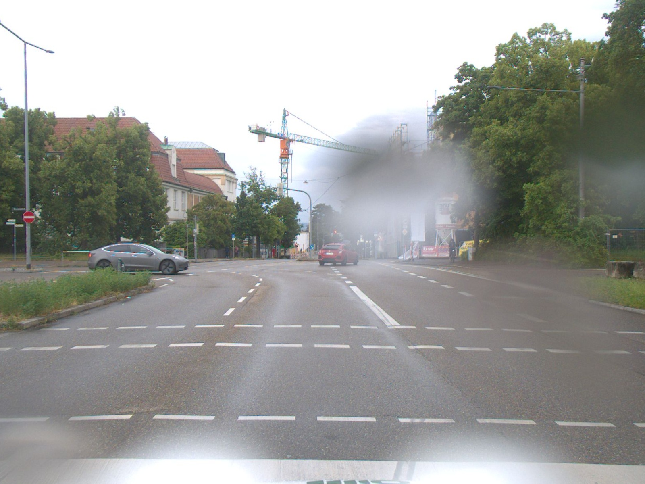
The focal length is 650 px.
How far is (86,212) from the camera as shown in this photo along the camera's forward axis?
5102 cm

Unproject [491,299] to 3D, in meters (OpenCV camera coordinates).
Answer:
(4.67, 1.52, 18.00)

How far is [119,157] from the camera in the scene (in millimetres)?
61140

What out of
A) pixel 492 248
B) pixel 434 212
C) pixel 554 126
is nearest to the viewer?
pixel 554 126

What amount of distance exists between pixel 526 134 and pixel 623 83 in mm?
20208

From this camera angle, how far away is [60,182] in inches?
2004

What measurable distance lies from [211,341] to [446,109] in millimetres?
40628

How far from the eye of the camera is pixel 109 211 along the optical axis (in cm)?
5502

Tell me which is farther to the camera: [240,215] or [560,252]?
[240,215]

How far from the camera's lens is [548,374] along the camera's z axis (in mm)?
7663

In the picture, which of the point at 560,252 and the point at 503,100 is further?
the point at 503,100

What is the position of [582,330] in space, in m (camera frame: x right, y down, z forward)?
(4.73, 1.53, 11.83)

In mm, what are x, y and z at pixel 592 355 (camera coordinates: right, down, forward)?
(3835, 1536, 9229)

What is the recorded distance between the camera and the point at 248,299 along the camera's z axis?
55.3 feet

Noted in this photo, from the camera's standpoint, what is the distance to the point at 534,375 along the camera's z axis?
7.60 metres

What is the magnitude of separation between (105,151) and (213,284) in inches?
1375

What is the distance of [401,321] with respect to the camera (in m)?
12.7

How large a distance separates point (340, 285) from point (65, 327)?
12.1 meters

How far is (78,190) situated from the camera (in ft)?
165

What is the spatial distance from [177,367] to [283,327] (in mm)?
3817

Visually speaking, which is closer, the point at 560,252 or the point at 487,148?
the point at 560,252

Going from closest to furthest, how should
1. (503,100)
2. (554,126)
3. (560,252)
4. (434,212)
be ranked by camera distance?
(560,252), (554,126), (503,100), (434,212)

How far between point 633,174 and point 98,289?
1793 centimetres
